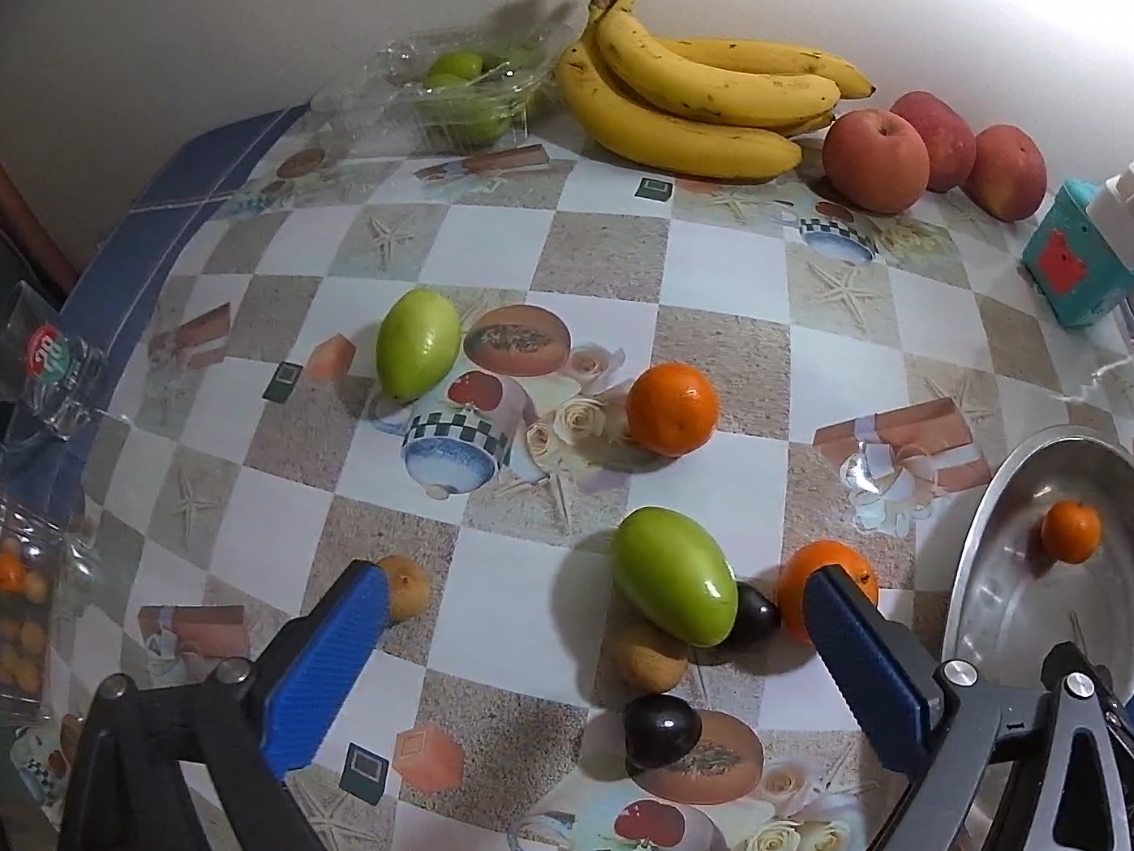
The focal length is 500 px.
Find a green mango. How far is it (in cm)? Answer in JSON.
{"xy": [673, 574], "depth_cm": 15.3}
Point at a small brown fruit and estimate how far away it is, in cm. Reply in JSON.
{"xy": [405, 582], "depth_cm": 17.2}
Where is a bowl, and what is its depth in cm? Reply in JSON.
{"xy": [990, 578], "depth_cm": 17.2}
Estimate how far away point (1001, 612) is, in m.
0.165
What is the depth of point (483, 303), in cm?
25.0
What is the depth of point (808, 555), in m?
0.163
